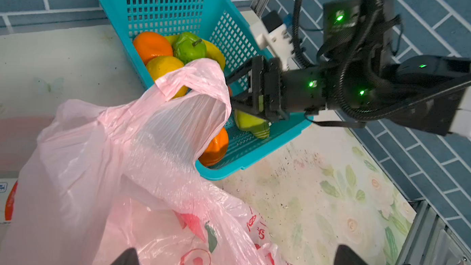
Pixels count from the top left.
Q: gripper-frame offset to the orange seen at (152, 45) (centimeters)?
A: 14.8 left, 2.3 up and 37.9 forward
Q: The plastic bag seen at (112, 161), left or right of the fingertips, and how much (centimeters)?
A: 8.4 left
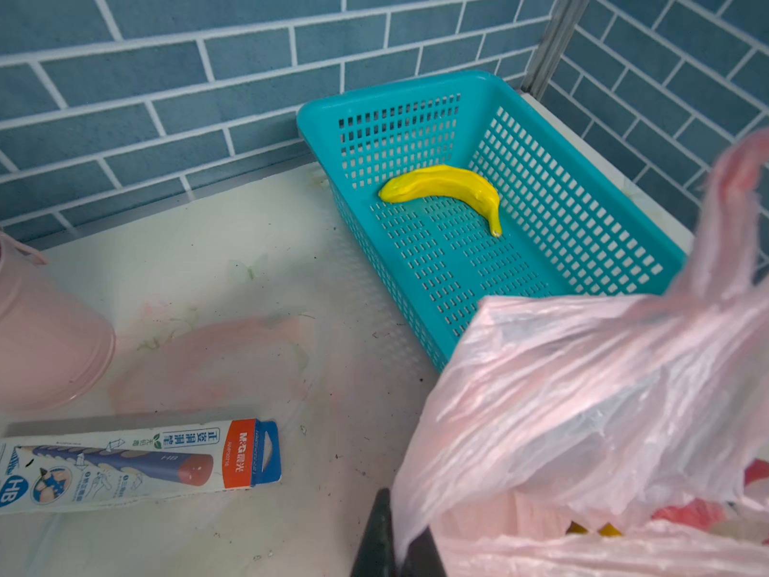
Q: gripper-frame offset to the banana (centimeters)?
A: 5.9 right, 4.5 up and 37.6 forward
Q: The pink pencil cup, left or right of the fingertips, and how much (centimeters)?
A: 24.0 left
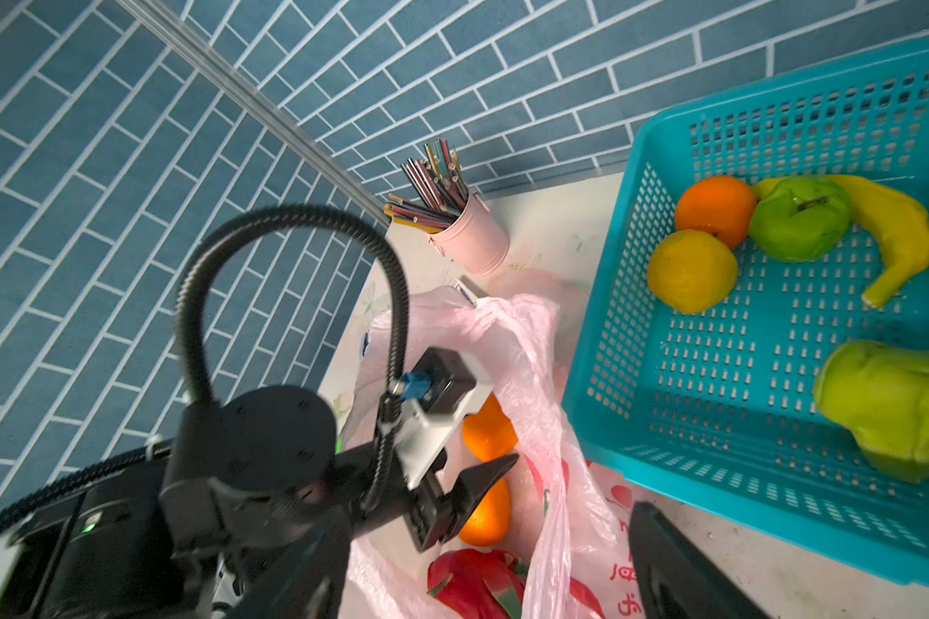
Q: The yellow-green fruit seen at (693, 265), left or right of the fingertips, and how much (centimeters)?
A: 19.9 right
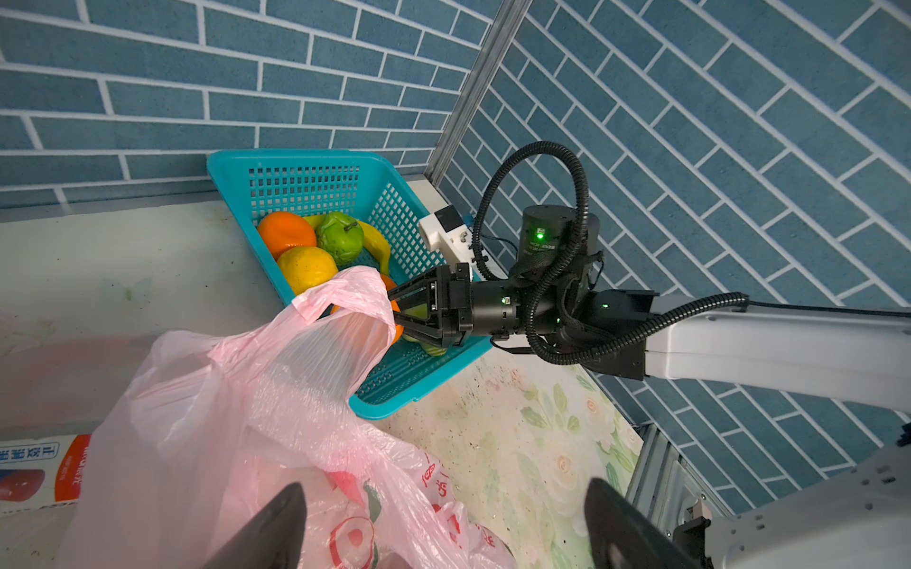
Q: The paler green fruit seen at (339, 234), left or right of the fingertips, and how much (centimeters)?
A: 14.2 left
